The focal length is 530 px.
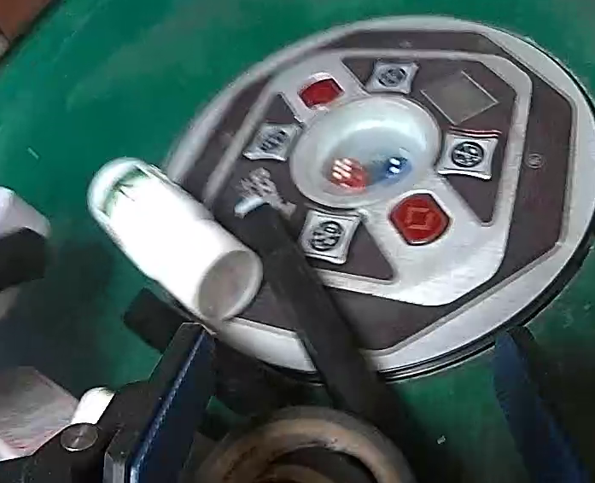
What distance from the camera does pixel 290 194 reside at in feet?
0.724

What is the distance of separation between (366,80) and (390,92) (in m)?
0.017

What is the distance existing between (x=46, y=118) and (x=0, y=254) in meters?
0.219

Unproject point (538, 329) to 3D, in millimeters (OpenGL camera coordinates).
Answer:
(76, -29, -154)

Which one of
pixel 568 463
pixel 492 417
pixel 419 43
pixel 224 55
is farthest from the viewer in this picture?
pixel 224 55

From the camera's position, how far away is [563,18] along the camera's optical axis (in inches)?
9.10

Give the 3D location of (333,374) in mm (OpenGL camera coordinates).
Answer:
(10, -40, -154)

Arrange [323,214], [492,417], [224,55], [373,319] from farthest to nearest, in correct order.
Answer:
[224,55]
[323,214]
[373,319]
[492,417]

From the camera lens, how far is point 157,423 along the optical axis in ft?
0.272

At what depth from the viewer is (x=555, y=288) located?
0.158m

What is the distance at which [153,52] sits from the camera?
343 mm

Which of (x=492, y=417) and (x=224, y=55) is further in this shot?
(x=224, y=55)

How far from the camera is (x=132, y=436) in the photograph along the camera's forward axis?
0.257 ft

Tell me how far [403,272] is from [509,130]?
0.252 feet

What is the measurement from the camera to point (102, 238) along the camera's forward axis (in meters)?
0.249

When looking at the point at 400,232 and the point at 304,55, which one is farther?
the point at 304,55

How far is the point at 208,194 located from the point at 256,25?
14.1 centimetres

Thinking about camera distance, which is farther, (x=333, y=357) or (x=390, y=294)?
(x=390, y=294)

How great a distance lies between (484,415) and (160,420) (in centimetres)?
10.3

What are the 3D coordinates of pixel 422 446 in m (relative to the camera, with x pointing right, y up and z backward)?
(0.036, -0.062, -0.146)

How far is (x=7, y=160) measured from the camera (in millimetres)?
334

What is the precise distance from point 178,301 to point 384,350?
0.242 feet

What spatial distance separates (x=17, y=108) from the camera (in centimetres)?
37.7
